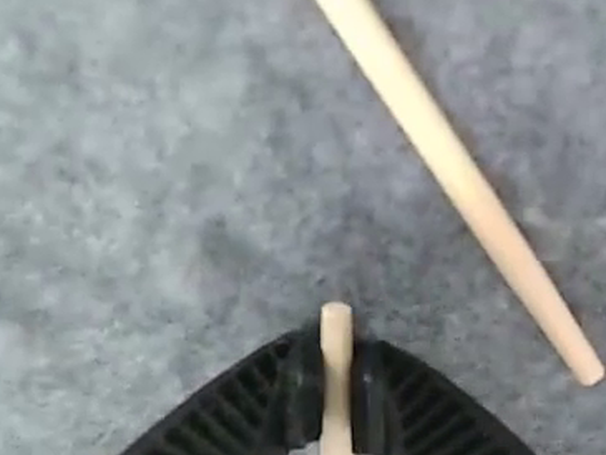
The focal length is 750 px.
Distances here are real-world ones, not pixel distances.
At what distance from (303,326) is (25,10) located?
0.193ft

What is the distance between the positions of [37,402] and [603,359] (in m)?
0.092

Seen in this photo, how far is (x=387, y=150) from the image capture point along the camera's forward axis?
107 mm

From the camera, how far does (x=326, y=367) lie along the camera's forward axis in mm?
117

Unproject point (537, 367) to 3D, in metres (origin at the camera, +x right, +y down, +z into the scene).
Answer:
(0.038, 0.023, 0.118)

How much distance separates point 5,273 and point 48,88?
0.030m

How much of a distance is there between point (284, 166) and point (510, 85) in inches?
1.34

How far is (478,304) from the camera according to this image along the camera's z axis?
11.5 centimetres

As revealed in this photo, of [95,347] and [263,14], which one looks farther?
[95,347]

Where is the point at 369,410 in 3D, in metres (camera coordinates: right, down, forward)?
(0.010, 0.027, 0.110)

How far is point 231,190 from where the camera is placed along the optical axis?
0.366ft

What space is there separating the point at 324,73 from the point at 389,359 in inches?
1.76

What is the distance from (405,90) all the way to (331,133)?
1.3 centimetres

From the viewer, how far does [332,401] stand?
0.118 m

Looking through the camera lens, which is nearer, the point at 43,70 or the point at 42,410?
the point at 43,70

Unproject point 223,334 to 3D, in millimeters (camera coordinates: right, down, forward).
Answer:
(-12, 17, 120)

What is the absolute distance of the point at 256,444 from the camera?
100mm

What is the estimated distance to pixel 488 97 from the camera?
0.103 meters

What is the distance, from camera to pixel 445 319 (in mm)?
116

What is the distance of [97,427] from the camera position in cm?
12.9

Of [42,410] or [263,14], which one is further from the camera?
[42,410]
